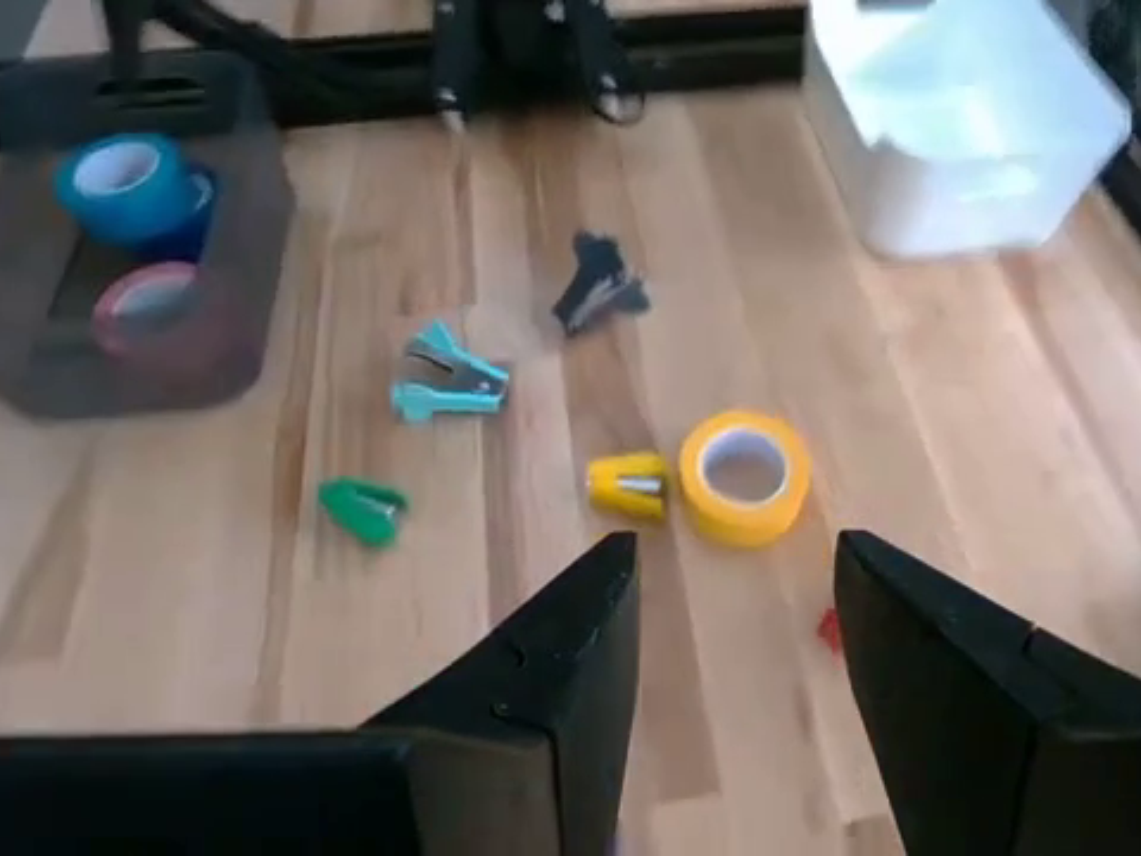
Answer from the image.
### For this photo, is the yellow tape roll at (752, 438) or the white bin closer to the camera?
yellow tape roll

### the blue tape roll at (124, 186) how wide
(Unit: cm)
6.2

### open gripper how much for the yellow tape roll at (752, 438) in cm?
5.9

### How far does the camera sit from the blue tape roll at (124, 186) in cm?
41.4

